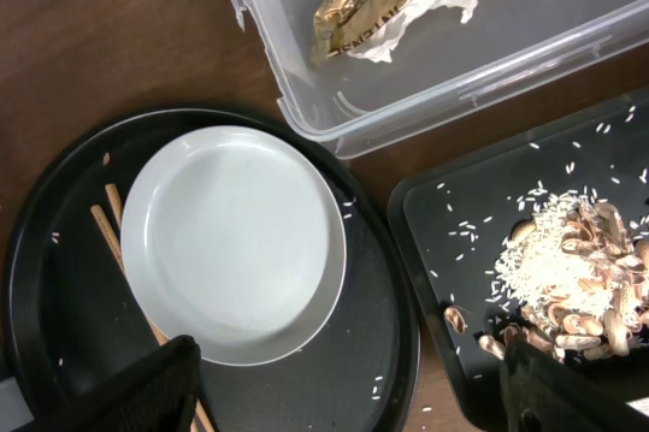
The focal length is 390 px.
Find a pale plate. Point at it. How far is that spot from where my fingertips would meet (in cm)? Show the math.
Where the fingertips would meet: at (347, 357), depth ≈ 9.5 cm
Pale plate: at (235, 238), depth ≈ 31.8 cm
Forward = object depth − fingertip depth = 31.8 − 9.5 = 22.3 cm
Right of the fingertips ≈ -9.1 cm
Down from the fingertips ≈ -1.5 cm
Straight-line distance = √(forward² + right² + down²) = √(22.3² + (-9.1)² + (-1.5)²) = 24.1 cm
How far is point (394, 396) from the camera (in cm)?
30.5
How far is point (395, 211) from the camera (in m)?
0.296
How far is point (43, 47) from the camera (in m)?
0.340
